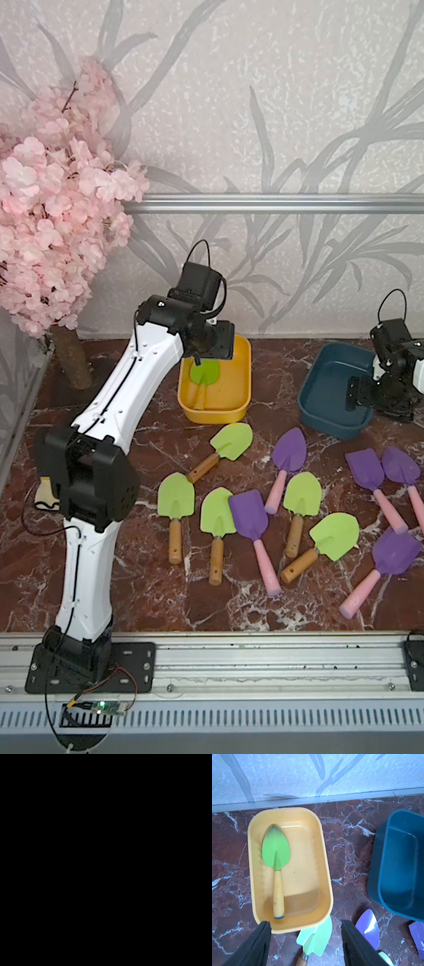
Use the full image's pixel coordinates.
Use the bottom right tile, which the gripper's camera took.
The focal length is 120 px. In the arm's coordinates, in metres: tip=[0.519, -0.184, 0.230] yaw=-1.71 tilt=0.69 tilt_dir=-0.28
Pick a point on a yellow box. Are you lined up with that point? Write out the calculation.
Yellow box: at (302, 873)
Going straight down, the gripper lands at: (296, 899)
Gap right in the picture ~ 0.015 m
Gap up in the picture ~ 0.060 m
Picture right, in the arm's axes = (cos(yaw), sin(yaw)) = (cos(-1.71), sin(-1.71)) = (-0.139, -0.990)
Picture up, in the arm's axes = (-sin(yaw), cos(yaw)) = (0.990, -0.139)
Move = gap right * picture right + gap up * picture up = 0.015 * (-0.139, -0.990) + 0.060 * (0.990, -0.139) = (0.057, -0.023) m
New position = tip + move = (0.519, -0.184) + (0.057, -0.023) = (0.576, -0.207) m
Length of the move = sqrt(0.057**2 + (-0.023)**2) = 0.061 m
Lined up (within 0.02 m)? 0.061 >= 0.02, so no
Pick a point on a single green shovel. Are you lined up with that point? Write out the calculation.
Single green shovel: at (277, 853)
Going straight down, the gripper lands at: (296, 899)
Gap right in the picture ~ -0.049 m
Gap up in the picture ~ 0.108 m
Picture right, in the arm's axes = (cos(yaw), sin(yaw)) = (cos(-1.71), sin(-1.71)) = (-0.139, -0.990)
Picture up, in the arm's axes = (-sin(yaw), cos(yaw)) = (0.990, -0.139)
Move = gap right * picture right + gap up * picture up = -0.049 * (-0.139, -0.990) + 0.108 * (0.990, -0.139) = (0.114, 0.033) m
New position = tip + move = (0.519, -0.184) + (0.114, 0.033) = (0.633, -0.151) m
Length of the move = sqrt(0.114**2 + 0.033**2) = 0.119 m
Lined up (within 0.02 m)? 0.119 >= 0.02, so no
